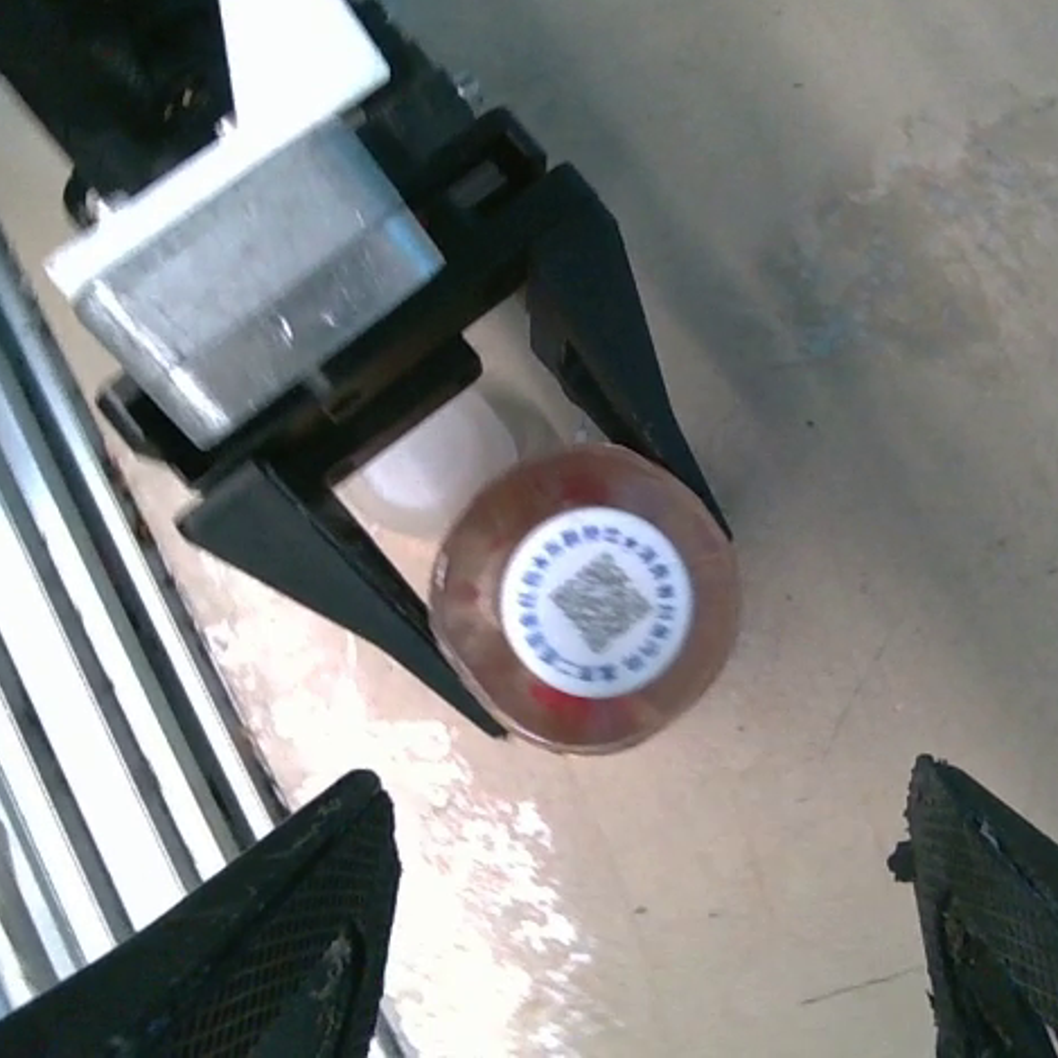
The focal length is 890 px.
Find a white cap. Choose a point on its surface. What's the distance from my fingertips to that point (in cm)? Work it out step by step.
Where the fingertips would meet: pixel (650, 812), depth: about 9.6 cm
White cap: pixel (598, 596), depth: about 14.7 cm
Ahead = object depth - fingertip depth = 14.7 - 9.6 = 5.1 cm
Right of the fingertips: about -0.8 cm
Down from the fingertips: about -1.8 cm
Distance = sqrt(ahead^2 + right^2 + down^2) = sqrt(5.1^2 + (-0.8)^2 + (-1.8)^2) = 5.5 cm
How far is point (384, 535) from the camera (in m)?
0.326
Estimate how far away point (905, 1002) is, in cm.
30.3
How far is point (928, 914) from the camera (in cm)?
8.9
